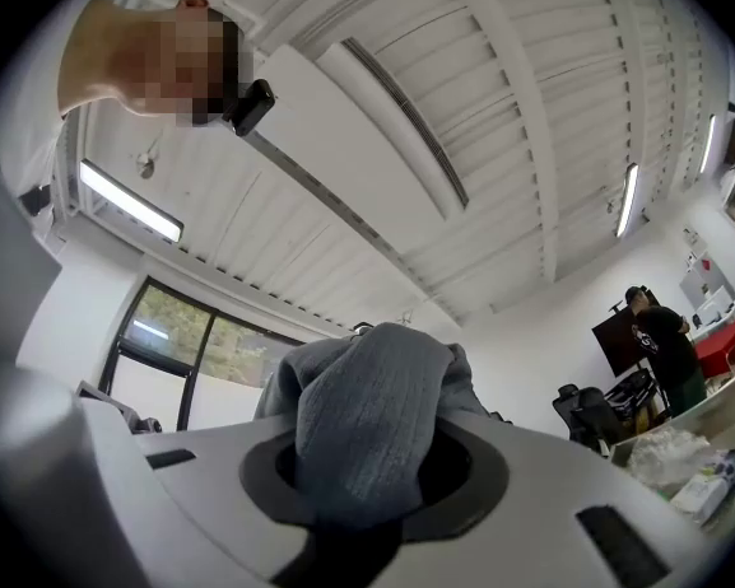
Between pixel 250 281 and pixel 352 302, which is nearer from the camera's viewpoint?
pixel 250 281

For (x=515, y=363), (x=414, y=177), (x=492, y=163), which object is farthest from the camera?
(x=515, y=363)

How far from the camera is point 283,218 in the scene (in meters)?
1.669

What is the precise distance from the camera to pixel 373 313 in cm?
305.2

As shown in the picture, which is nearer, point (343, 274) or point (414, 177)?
point (414, 177)

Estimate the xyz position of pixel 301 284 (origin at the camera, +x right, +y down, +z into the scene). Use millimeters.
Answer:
(-846, -122, 2392)

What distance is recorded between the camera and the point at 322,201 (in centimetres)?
142.0

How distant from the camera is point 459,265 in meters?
2.325

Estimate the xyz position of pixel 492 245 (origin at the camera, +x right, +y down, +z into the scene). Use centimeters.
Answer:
(154.6, -62.1, 207.6)

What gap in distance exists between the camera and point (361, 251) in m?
2.063

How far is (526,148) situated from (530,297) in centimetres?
253.4

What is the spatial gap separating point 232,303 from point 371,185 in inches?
83.30

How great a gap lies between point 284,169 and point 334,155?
0.434m

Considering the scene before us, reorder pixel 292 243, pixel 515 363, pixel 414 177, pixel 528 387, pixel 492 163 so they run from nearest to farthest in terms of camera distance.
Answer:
pixel 414 177 < pixel 492 163 < pixel 292 243 < pixel 528 387 < pixel 515 363

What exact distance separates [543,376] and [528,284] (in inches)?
62.84

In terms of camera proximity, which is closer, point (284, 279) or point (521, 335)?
point (284, 279)

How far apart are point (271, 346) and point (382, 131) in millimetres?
2876

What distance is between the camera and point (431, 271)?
7.827ft

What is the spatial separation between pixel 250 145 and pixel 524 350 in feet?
13.552

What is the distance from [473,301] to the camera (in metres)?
2.997

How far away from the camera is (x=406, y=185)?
121.5cm

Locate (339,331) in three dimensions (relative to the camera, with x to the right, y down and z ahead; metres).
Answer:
(-0.475, 0.633, 3.183)

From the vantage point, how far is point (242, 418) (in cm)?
191.0
